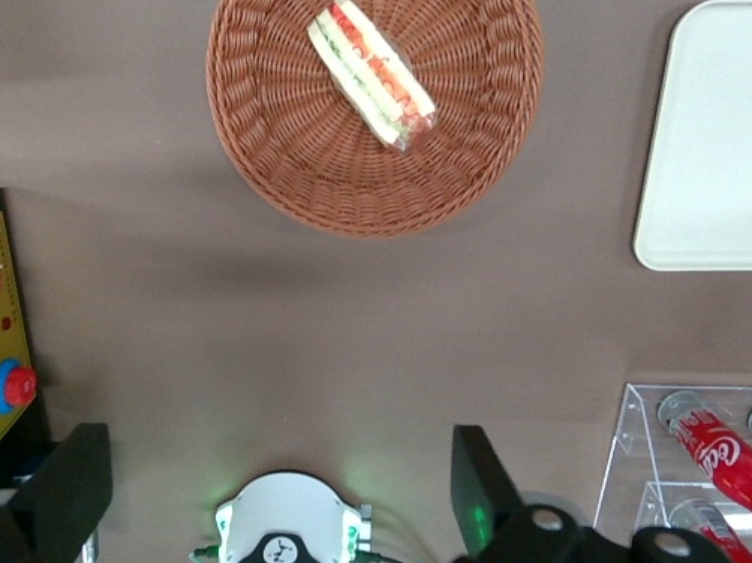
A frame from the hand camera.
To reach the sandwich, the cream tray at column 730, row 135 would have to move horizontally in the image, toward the left.
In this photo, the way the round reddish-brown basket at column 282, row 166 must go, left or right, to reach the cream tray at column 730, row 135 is right.
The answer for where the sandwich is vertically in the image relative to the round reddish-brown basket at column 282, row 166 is up.
